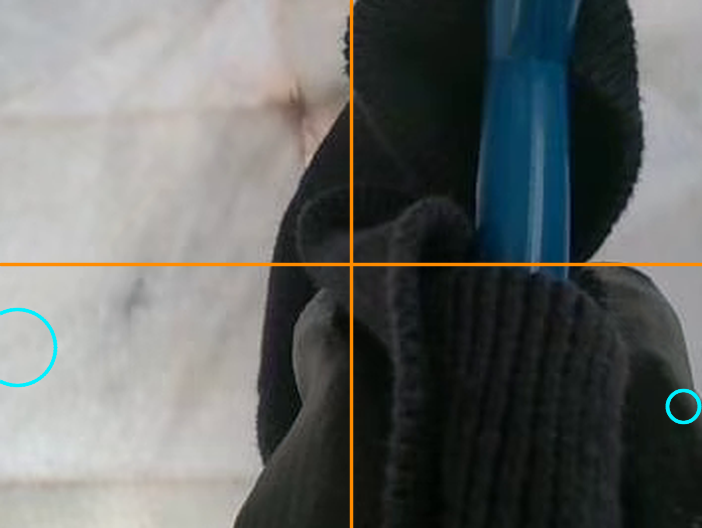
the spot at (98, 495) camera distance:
69.3 cm
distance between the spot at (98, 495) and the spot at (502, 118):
68.9 cm
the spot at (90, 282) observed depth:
70.8 cm
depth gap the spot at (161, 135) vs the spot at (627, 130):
62.2 cm
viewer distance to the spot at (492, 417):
6.0 cm
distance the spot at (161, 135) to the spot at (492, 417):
67.9 cm
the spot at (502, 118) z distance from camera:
8.0 cm
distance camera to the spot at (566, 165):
8.0 cm
